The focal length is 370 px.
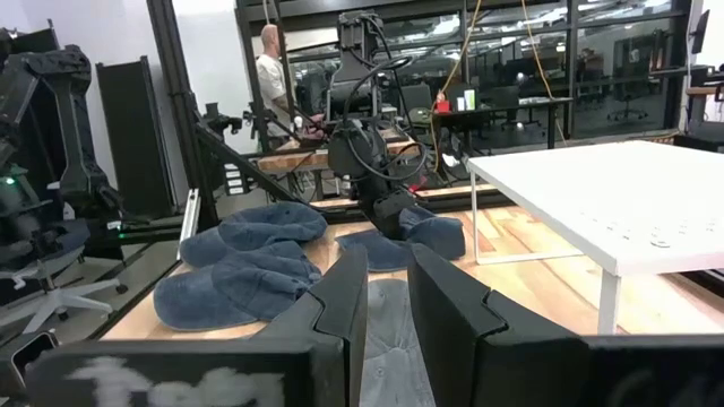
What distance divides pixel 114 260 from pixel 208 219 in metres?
3.006

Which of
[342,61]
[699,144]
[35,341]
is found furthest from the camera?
[699,144]

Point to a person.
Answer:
[272,68]

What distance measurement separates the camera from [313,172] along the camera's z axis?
6.399 ft

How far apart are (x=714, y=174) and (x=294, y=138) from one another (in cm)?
191.3

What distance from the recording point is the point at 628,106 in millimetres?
4683

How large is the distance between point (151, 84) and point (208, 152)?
3326mm

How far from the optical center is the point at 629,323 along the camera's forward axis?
0.372m

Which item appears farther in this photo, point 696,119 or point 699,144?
point 696,119

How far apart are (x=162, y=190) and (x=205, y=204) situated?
10.743 ft

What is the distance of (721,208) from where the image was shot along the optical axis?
0.830 ft

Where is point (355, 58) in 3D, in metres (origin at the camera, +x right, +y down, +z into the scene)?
(-0.007, -0.224, 0.581)

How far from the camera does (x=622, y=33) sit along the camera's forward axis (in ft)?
14.707

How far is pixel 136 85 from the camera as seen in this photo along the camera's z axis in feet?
11.363

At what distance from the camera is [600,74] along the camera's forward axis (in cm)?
464.2

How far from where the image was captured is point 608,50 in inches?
179.77

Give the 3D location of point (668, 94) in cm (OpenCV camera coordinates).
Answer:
(385.4, -132.1, 454.8)

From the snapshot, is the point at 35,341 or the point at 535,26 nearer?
the point at 35,341
